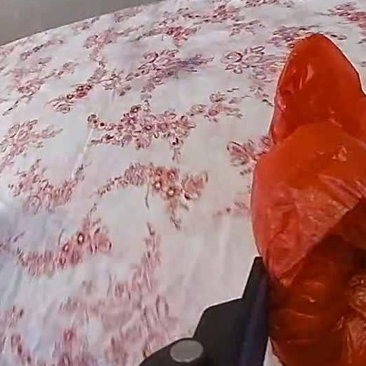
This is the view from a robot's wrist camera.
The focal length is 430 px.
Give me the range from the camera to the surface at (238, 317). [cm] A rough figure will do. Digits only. 9
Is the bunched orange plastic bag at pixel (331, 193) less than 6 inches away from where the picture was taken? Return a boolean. True
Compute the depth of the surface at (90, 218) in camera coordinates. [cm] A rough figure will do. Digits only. 25
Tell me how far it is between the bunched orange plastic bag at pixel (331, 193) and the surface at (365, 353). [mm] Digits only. 40
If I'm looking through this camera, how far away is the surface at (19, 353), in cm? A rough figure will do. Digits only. 20
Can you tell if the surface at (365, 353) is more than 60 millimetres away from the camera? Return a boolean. True
